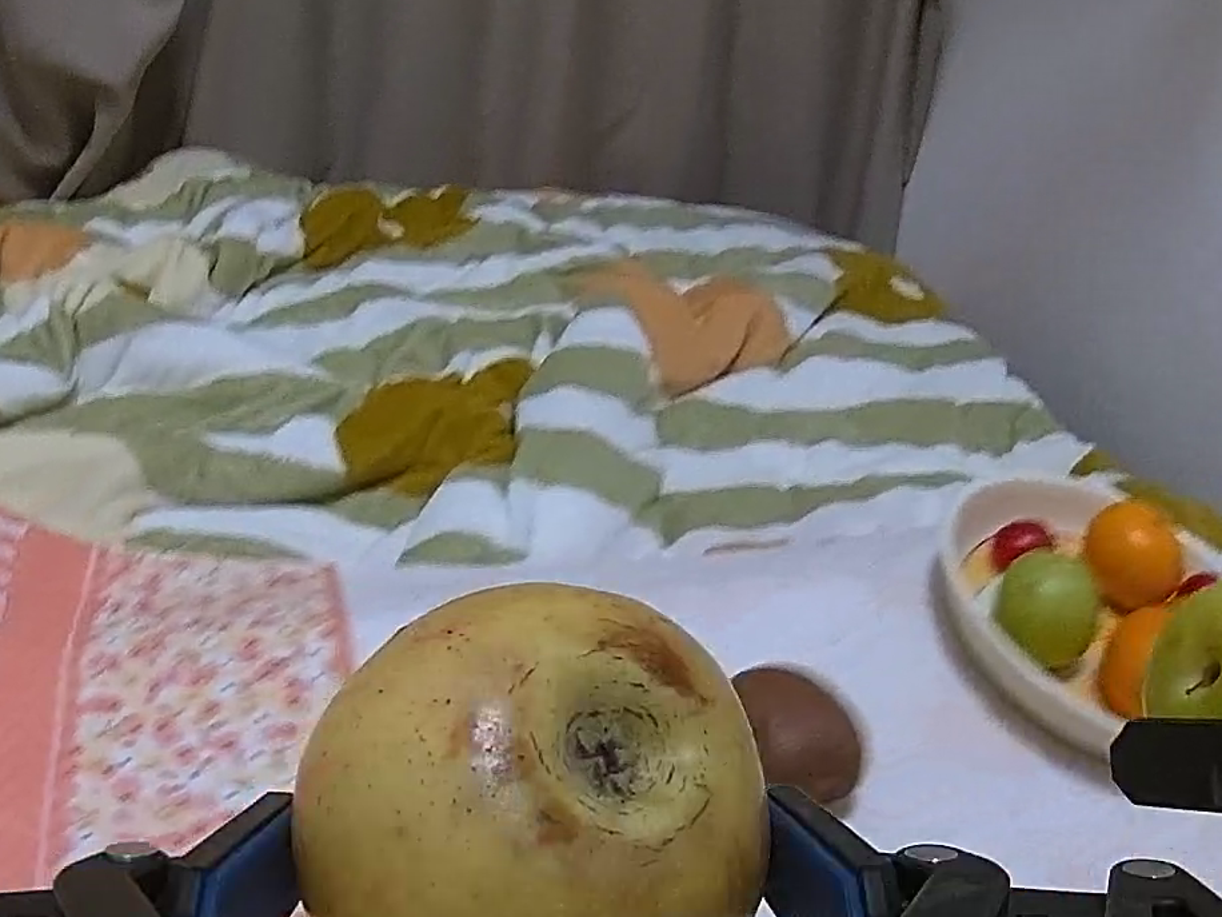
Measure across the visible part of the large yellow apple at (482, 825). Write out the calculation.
Actual size ~ 6.4 cm
Edges: (294, 825), (767, 825)
Size in pixels = 767 - 294 = 473 px
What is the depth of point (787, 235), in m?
1.30
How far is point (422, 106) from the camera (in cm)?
132.6
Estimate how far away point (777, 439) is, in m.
0.91
